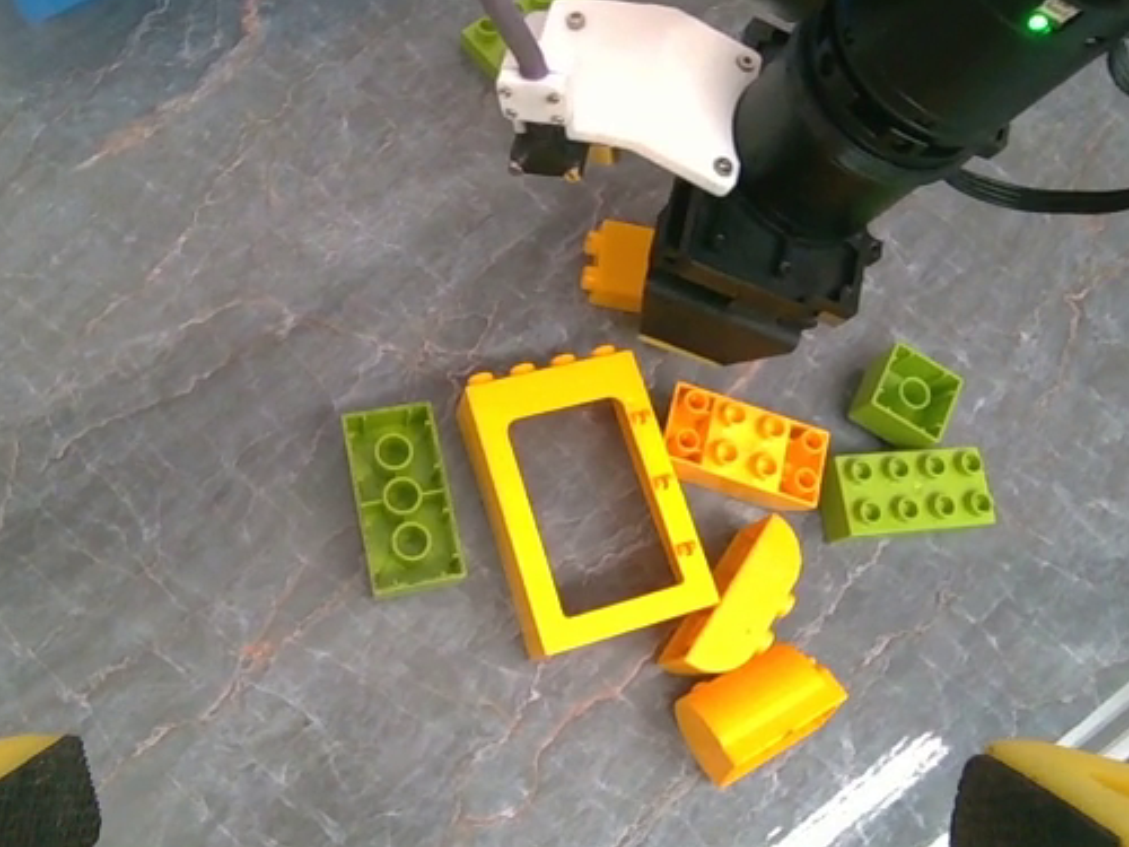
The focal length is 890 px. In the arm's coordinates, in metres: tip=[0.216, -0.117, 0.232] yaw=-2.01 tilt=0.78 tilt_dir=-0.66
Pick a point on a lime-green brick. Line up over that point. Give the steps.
Lime-green brick: at (888, 493)
Where the gripper would land: (395, 745)
Offset right in the picture ~ 0.185 m
Offset up in the picture ~ 0.090 m
Picture right, in the arm's axes = (cos(yaw), sin(yaw)) = (cos(-2.01), sin(-2.01)) = (-0.425, -0.905)
Picture up, in the arm's axes = (-sin(yaw), cos(yaw)) = (0.905, -0.425)
Move = offset right * picture right + offset up * picture up = 0.185 * (-0.425, -0.905) + 0.090 * (0.905, -0.425) = (0.003, -0.206) m
Goal = tip + move = (0.216, -0.117) + (0.003, -0.206) = (0.219, -0.323) m
Length of the move = sqrt(0.003**2 + (-0.206)**2) = 0.206 m
Already lined up (within 0.02 m)? 0.206 >= 0.02, so no
